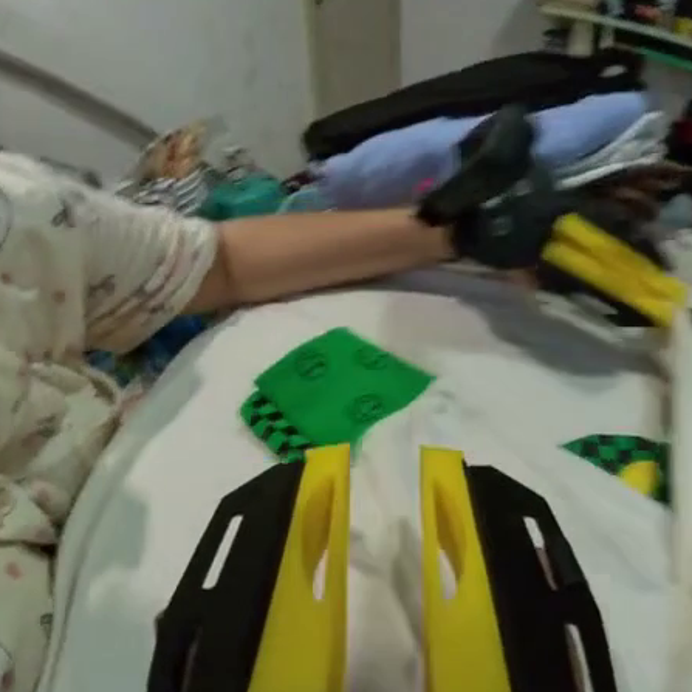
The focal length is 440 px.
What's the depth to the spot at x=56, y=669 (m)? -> 0.25 metres
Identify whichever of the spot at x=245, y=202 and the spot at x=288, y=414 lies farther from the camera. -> the spot at x=245, y=202
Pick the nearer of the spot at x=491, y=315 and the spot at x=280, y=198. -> the spot at x=491, y=315
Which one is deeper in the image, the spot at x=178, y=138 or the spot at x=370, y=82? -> the spot at x=370, y=82
